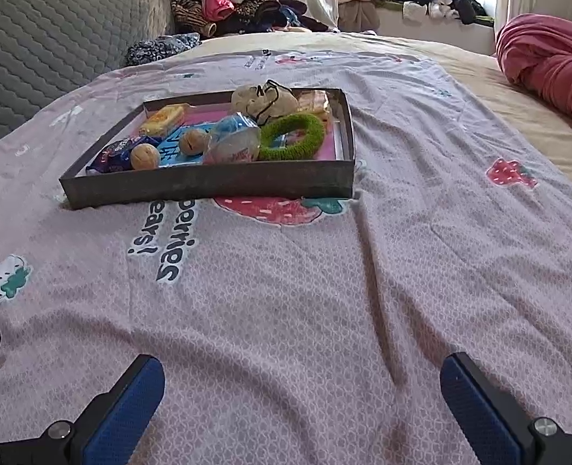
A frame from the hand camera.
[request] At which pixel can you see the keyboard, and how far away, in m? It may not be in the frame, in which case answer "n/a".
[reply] n/a
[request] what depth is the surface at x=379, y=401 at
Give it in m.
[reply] roughly 0.133 metres
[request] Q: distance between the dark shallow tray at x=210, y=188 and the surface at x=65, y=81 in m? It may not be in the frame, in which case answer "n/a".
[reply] roughly 0.923 metres
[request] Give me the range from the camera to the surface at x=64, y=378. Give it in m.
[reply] roughly 0.144 metres
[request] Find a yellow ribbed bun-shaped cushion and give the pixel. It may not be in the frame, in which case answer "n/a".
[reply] n/a
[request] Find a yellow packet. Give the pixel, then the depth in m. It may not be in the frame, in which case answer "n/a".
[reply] x=163, y=120, 0.401 metres
